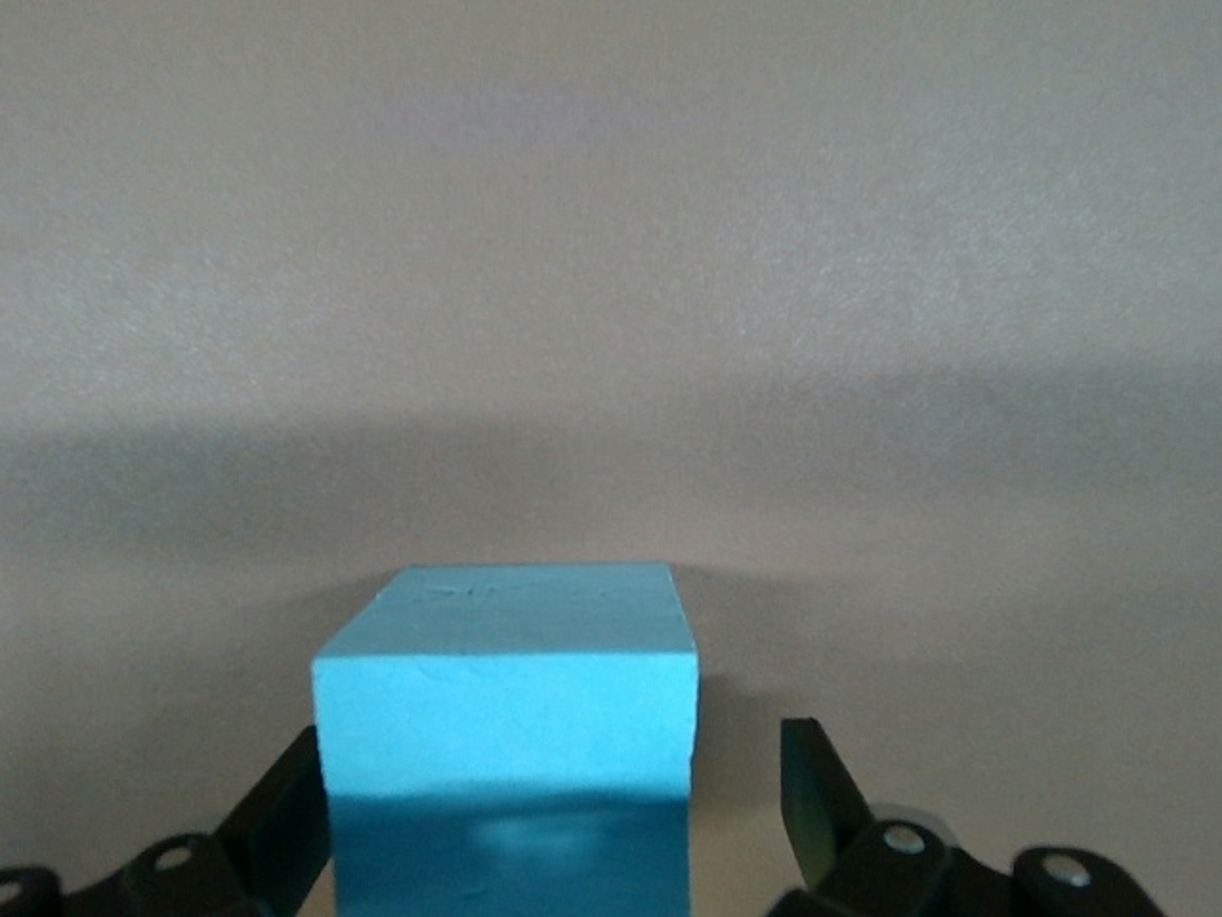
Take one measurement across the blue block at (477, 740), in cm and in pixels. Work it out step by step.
True size ~ 5.7 cm
Endpoints: (319, 740), (694, 740)
Apparent size = 694 - 319 = 375 px
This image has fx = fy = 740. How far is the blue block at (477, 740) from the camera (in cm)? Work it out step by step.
Distance = focal length * true size / apparent size = 740 * 5.7 / 375 = 11.2 cm
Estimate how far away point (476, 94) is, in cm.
16.1
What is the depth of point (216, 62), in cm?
16.0
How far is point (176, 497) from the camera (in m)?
0.171
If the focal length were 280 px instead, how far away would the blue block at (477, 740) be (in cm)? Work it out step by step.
Distance = focal length * true size / apparent size = 280 * 5.7 / 375 = 4.3 cm
